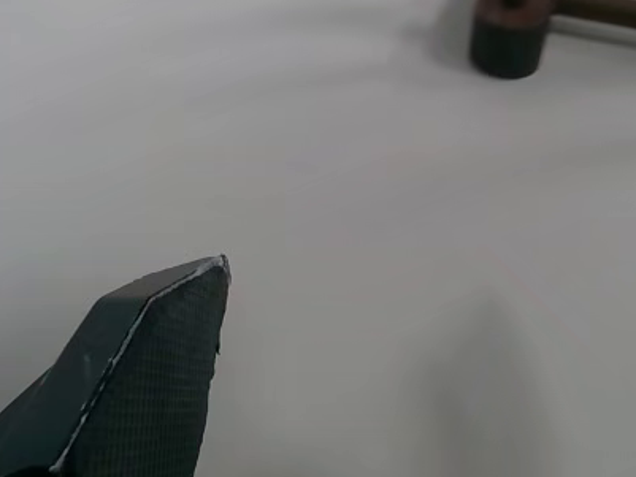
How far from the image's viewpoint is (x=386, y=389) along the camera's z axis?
0.130m

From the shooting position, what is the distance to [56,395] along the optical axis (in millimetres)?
65

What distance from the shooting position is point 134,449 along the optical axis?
0.233ft

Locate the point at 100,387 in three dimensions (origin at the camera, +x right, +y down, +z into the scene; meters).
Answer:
(-0.022, 0.015, 0.066)

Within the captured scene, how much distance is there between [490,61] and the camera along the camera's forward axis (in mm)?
190

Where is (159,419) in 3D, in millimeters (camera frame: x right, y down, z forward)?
(-18, 21, 76)

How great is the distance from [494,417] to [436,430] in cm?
1.2

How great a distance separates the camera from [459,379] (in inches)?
5.19

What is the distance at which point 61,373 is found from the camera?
6.8cm

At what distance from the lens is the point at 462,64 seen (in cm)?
19.6

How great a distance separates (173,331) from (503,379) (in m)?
0.078

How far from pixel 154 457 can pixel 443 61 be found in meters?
0.160

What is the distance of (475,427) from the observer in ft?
0.411

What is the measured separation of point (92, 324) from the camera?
0.074 m

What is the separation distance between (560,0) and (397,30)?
2.15 inches

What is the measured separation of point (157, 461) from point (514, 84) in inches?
6.21

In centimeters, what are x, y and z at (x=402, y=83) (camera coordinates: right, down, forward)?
(2.6, -4.8, 19.2)

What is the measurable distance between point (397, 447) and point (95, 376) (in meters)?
0.073
